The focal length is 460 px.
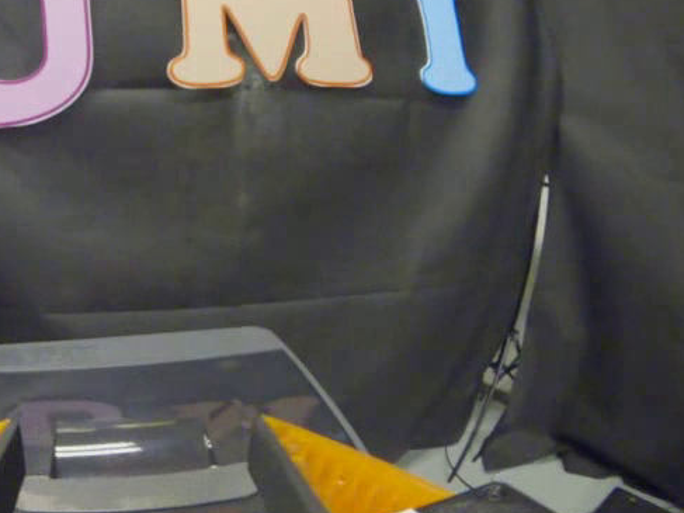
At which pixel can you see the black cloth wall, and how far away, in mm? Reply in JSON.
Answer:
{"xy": [215, 214], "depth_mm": 603}

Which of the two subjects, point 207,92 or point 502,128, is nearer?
point 207,92

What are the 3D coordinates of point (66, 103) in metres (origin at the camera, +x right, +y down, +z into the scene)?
(-0.328, -0.227, 0.470)

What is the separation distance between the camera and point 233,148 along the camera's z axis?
590 mm

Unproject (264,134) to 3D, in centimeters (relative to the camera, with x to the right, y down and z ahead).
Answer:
(-9.7, -19.0, 60.4)

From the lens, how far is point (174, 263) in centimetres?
59.6

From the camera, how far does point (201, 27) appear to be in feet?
1.691

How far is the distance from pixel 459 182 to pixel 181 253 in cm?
49.5

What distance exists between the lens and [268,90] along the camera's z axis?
0.591 metres

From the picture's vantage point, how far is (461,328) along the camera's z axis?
0.893m

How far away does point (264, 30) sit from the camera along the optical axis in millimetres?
552

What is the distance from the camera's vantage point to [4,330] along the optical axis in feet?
1.672

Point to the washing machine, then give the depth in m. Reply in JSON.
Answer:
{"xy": [129, 506], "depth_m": 0.288}

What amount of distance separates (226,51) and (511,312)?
806 mm

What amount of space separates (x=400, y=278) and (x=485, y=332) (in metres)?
0.299

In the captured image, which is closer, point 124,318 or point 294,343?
point 124,318

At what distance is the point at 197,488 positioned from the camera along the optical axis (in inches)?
12.96

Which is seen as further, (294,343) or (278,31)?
(294,343)

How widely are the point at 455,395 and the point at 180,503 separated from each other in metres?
0.771
